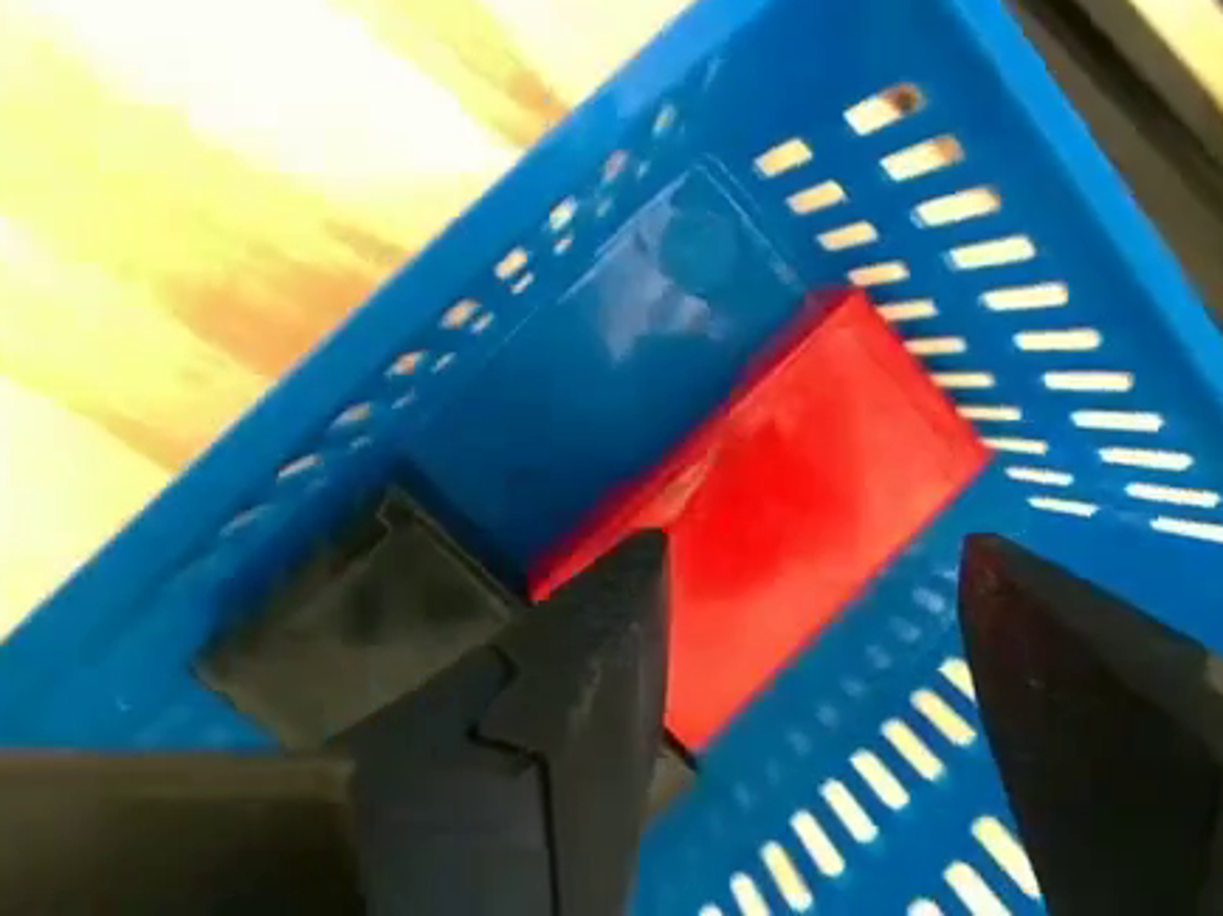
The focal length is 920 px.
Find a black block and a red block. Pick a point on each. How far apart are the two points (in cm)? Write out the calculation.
Black block: at (364, 604), depth ≈ 12.2 cm
Red block: at (773, 491), depth ≈ 14.0 cm
Difference in the image plane ≈ 5.7 cm
Depth difference = 14.0 - 12.2 = 1.8 cm
Distance = √(difference in the image plane² + depth difference²) = √(5.7² + 1.8²) = 6.0 cm
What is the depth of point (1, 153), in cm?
11.4
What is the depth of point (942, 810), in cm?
13.7
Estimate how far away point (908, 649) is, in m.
0.150
